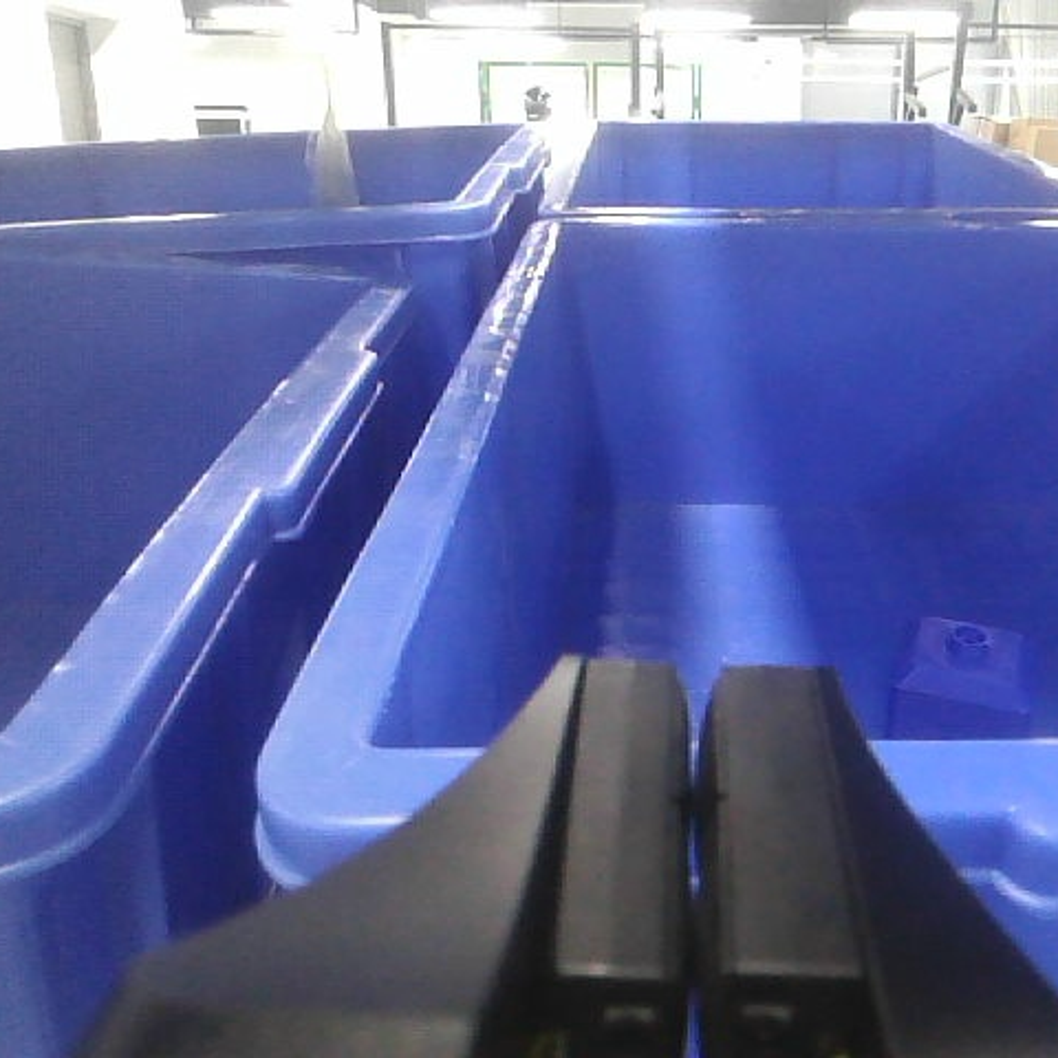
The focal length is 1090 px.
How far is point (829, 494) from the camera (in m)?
0.64
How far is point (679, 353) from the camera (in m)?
0.61
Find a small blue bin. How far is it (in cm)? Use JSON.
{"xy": [638, 164], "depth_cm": 94.9}
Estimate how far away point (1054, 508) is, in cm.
63.8
